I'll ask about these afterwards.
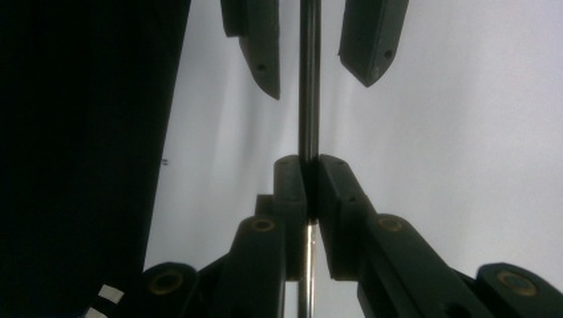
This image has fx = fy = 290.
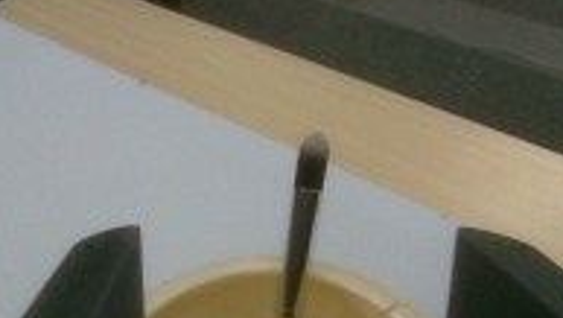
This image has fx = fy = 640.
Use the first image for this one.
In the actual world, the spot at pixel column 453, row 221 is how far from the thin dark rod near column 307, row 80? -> 14.0 centimetres
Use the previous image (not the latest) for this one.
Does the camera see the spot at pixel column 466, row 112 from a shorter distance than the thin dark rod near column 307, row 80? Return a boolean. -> False
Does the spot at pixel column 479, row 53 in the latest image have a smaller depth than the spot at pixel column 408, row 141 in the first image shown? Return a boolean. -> False
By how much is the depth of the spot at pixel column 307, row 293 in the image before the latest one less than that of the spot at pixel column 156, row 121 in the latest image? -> 27.4 centimetres
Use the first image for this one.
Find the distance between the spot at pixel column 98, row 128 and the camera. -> 16.8 centimetres
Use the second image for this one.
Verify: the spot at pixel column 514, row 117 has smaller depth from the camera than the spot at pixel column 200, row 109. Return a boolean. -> False
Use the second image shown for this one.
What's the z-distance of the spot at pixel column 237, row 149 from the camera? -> 35.2 centimetres
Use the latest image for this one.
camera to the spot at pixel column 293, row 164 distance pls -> 34.3 centimetres
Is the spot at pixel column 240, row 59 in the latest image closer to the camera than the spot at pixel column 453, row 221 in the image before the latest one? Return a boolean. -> False
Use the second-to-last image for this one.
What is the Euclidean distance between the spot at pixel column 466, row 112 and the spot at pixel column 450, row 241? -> 7.8 centimetres
